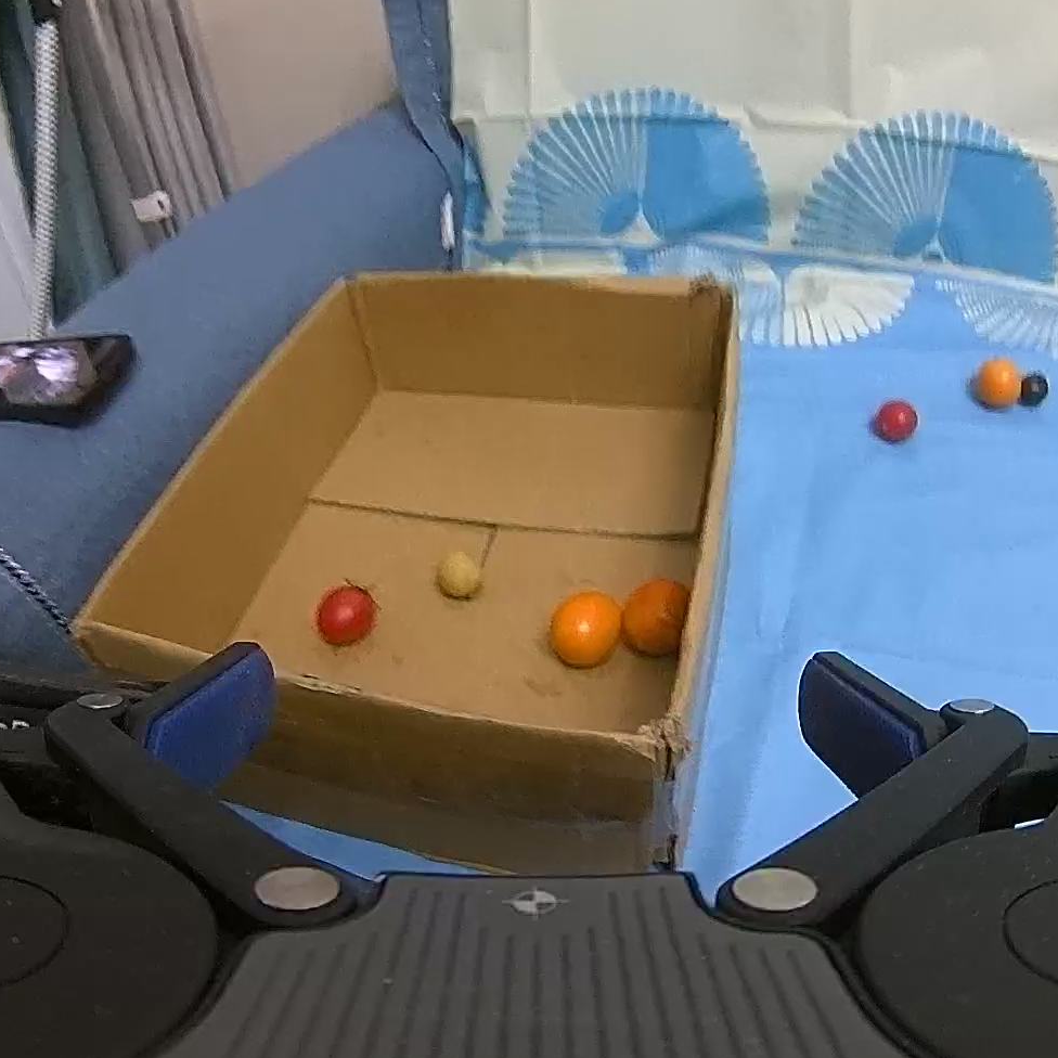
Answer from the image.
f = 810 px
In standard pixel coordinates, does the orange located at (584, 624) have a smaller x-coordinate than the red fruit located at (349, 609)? no
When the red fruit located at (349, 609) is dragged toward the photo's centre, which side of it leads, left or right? right
